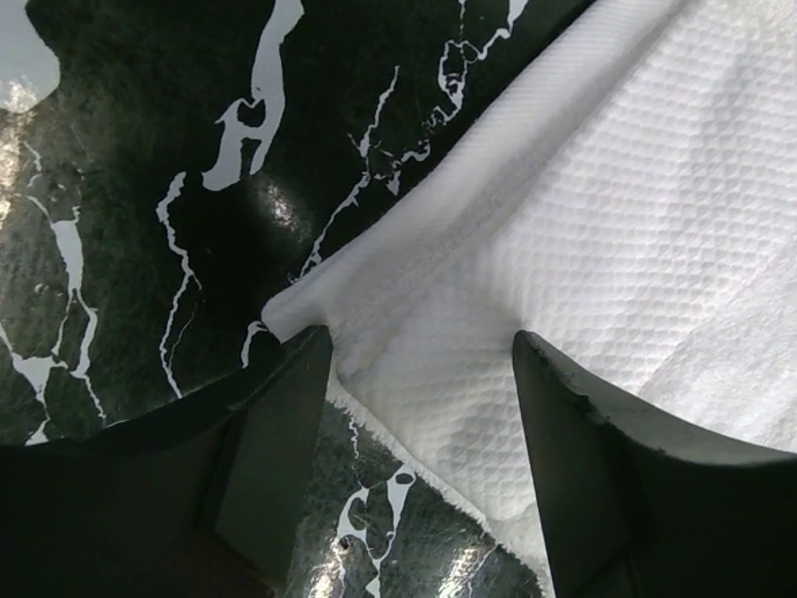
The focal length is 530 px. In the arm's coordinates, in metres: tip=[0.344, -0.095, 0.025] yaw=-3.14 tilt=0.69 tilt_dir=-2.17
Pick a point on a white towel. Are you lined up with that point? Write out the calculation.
White towel: at (646, 209)
Going straight down, the gripper lands at: (417, 346)
Error right in the image ≈ 0.070 m
Error up in the image ≈ 0.037 m
Image right, in the arm's axes = (cos(yaw), sin(yaw)) = (cos(-3.14), sin(-3.14)) = (-1.000, -0.002)
Image up, in the arm's axes = (-sin(yaw), cos(yaw)) = (0.002, -1.000)
Move = error right · image right + error up · image up = 0.070 · (-1.000, -0.002) + 0.037 · (0.002, -1.000) = (-0.070, -0.037) m
Target = tip + move = (0.344, -0.095) + (-0.070, -0.037) = (0.274, -0.132) m
Length of the move = √((-0.070)² + (-0.037)²) = 0.079 m
Lined up (within 0.02 m)? 0.079 ≥ 0.02, so no
